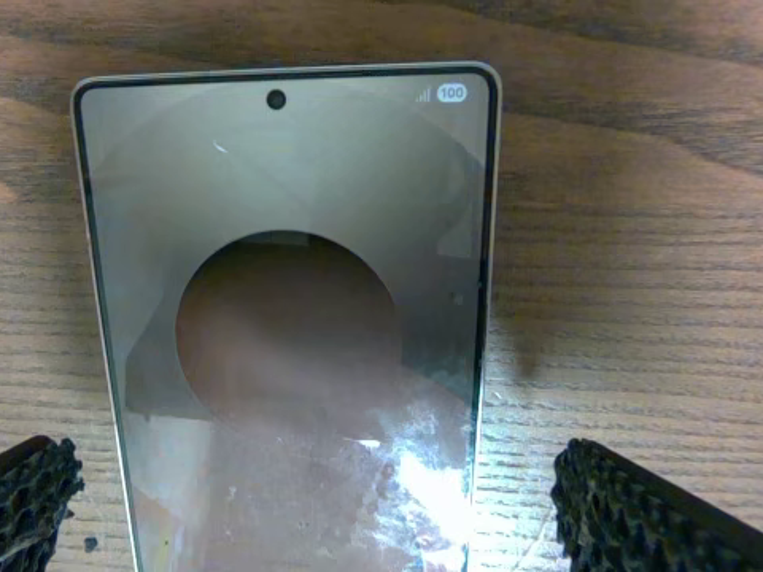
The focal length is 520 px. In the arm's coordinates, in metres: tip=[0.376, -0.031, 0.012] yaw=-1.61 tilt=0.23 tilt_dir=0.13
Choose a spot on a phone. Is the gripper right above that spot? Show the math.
Phone: pixel (288, 185)
Where the gripper would land: (315, 413)
Error right in the image ≈ -0.005 m
Error up in the image ≈ 0.051 m
Image right, in the arm's axes = (cos(yaw), sin(yaw)) = (cos(-1.61), sin(-1.61)) = (-0.039, -0.999)
Image up, in the arm's axes = (-sin(yaw), cos(yaw)) = (0.999, -0.039)
Move = error right × image right + error up × image up = -0.005 × (-0.039, -0.999) + 0.051 × (0.999, -0.039) = (0.051, 0.003) m
New position = tip + move = (0.376, -0.031) + (0.051, 0.003) = (0.427, -0.028) m
Length of the move = √(0.051² + 0.003²) = 0.051 m
Lined up (within 0.02 m)? 0.051 ≥ 0.02, so no
